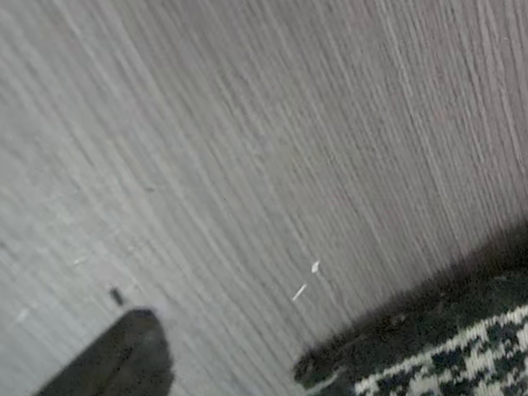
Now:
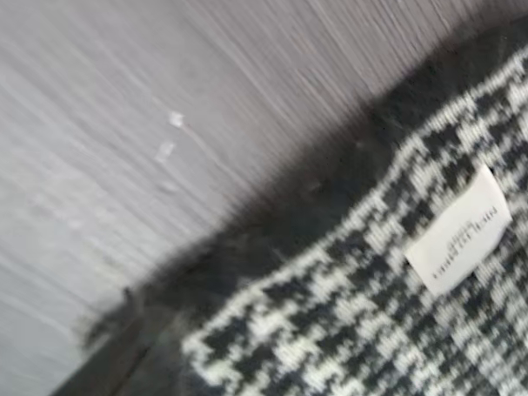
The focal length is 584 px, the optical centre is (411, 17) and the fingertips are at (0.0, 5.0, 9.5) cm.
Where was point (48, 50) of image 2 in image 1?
[243, 210]
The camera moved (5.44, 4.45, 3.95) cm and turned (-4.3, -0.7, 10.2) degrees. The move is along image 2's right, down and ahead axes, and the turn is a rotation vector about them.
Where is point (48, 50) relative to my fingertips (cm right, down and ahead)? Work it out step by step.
Same point in image 1: (243, 210)
Lens distortion: small
With the camera's turn undone = (243, 210) rotated by (4.3, 0.7, -10.2) degrees = (286, 187)
Parallax in x = 286 - 48 = 238 px
Pixels from centre = 286 - 411 = -125 px
Depth = (focal length * move right - pixels from centre * move ahead) / parallax = (584 * 5.44 - (-125) * 3.95) / 238 = (3176.96 - (-493.75)) / 238 = 3670.71 / 238 = 15.4 cm
Right of the camera = (x - centre x) * depth / focal length = (48 - 411) * 15.4 / 584 = -9.6 cm
Down from the camera = (y - centre y) * depth / focal length = (50 - 17) * 15.4 / 584 = 0.9 cm
Offset = (right, down, depth) - fingertips = (-9.6, 0.9, 15.4) - (0.0, 5.0, 9.5) = (-9.6, -4.1, 5.9) cm
Between the fingers? no
